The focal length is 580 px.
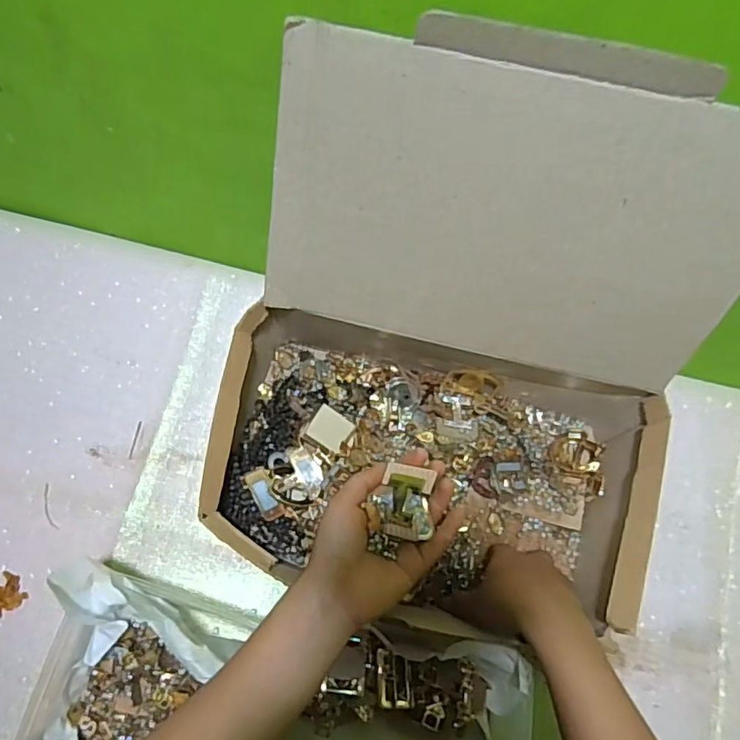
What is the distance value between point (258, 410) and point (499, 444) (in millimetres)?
223

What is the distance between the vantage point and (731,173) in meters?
0.370

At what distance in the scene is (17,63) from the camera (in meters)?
0.435

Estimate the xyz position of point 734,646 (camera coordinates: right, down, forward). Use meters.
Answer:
(0.306, 0.238, 0.502)

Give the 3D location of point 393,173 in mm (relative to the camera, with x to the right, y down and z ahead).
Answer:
(12, -124, 404)

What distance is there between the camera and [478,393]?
55.1 cm

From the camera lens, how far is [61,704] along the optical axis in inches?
15.84

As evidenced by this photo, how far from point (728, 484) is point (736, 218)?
0.288 meters

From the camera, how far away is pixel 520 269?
1.410ft

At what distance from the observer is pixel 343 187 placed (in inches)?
16.25

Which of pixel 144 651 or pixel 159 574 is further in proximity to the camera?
pixel 159 574

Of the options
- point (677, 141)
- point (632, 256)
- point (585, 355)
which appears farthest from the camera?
point (585, 355)

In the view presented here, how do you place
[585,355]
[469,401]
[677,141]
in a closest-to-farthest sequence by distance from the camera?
[677,141] < [585,355] < [469,401]

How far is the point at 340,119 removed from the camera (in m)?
0.388

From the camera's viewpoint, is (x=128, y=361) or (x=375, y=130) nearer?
(x=375, y=130)

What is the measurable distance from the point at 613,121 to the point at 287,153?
0.194 m

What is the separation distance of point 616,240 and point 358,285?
0.571ft

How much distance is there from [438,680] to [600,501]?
0.668 ft

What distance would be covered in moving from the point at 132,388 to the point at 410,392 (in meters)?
0.265

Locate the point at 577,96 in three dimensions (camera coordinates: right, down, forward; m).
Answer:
(0.112, -0.148, 0.363)

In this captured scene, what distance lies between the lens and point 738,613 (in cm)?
51.4

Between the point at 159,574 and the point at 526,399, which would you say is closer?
the point at 159,574

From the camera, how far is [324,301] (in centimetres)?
46.6
